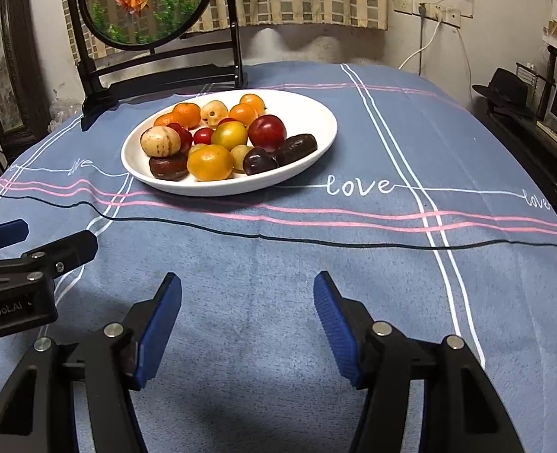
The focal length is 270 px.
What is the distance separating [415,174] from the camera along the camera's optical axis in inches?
9.83

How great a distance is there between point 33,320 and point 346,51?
3.946 ft

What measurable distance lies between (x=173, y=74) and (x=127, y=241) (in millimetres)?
399

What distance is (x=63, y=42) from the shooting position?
806mm

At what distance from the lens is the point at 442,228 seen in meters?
0.198

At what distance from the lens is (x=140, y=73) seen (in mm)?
1004

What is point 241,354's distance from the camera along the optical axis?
0.481 feet

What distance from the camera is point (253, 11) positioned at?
79.1cm

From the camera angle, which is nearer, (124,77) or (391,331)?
(391,331)

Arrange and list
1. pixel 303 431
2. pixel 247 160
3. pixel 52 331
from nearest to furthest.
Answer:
pixel 303 431
pixel 52 331
pixel 247 160

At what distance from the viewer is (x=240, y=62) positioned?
418 mm

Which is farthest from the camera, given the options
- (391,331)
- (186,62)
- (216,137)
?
(186,62)

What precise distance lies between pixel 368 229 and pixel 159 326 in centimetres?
17.3

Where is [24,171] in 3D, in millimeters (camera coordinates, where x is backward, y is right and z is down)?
(-306, -454, -91)

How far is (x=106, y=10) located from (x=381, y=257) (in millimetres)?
621

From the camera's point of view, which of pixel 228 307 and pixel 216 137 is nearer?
pixel 228 307

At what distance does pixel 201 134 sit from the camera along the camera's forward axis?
0.277 meters

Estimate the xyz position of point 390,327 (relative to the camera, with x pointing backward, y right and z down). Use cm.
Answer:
(-8.0, 3.8, 3.4)

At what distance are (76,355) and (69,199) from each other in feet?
0.929

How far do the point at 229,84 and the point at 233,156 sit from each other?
367 millimetres

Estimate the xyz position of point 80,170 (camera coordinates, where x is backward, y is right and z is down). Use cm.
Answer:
(-27.8, -26.4, -7.2)

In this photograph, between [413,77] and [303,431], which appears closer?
[303,431]

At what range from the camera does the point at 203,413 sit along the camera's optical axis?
4.64 inches
